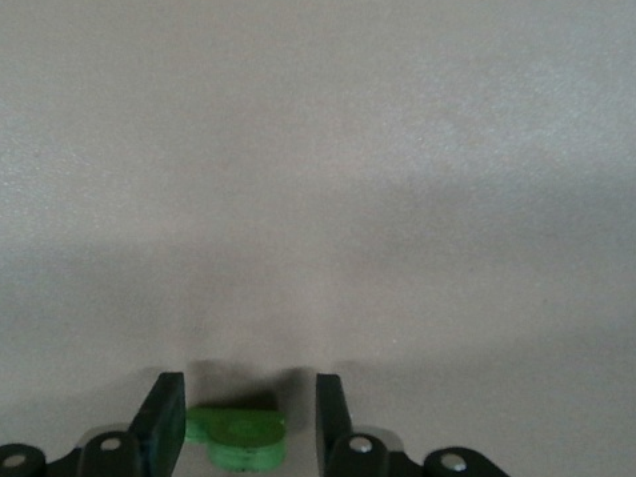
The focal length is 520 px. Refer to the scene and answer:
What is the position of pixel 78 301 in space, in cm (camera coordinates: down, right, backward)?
(2.0, -7.7, -16.1)

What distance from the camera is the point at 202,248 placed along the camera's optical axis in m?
0.163

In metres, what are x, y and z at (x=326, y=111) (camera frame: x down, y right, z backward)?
(-0.041, 0.002, -0.164)

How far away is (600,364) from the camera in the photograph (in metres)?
0.178

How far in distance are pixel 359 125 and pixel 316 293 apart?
5.5cm

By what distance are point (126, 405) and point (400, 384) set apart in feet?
0.294

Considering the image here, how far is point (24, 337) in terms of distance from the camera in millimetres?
160

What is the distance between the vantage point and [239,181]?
16.3 centimetres

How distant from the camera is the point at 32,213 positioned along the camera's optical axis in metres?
0.158

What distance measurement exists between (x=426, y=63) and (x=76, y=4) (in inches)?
4.41

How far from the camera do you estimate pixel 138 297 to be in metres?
0.162

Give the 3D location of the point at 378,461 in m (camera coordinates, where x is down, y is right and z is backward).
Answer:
(0.048, 0.013, -0.113)

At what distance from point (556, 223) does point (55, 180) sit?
0.162 m

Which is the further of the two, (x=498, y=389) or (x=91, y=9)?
(x=498, y=389)

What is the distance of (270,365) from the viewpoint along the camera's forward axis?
0.551ft

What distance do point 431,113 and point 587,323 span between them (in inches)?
3.39

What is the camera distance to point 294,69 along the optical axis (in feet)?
0.533

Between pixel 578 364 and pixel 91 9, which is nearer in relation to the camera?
pixel 91 9

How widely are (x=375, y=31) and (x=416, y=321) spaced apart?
0.094 m

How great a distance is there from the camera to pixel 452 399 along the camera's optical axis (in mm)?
174
